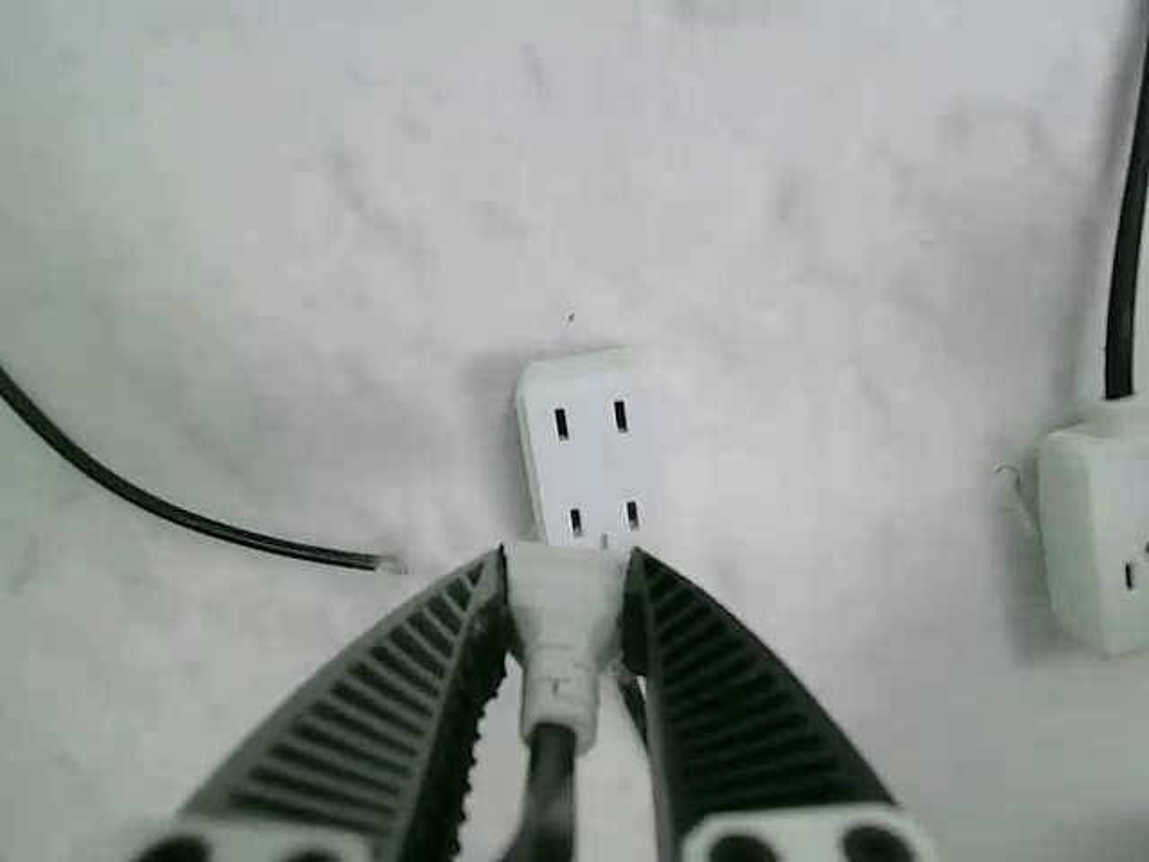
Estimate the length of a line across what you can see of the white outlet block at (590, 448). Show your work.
True size ≈ 2.8 cm
Edge pixels: (525, 459), (651, 439)
Apparent size = sqrt((651 - 525)^2 + (459 - 439)^2) = 128 px
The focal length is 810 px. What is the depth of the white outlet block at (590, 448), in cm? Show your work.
Depth = focal length * true size / apparent size = 810 * 2.8 / 128 = 17.7 cm
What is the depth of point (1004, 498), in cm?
18.9
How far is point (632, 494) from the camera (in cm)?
17.5
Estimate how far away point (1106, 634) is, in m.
0.187
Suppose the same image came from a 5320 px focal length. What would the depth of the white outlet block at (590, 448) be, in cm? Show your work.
Depth = focal length * true size / apparent size = 5320 * 2.8 / 128 = 116.4 cm
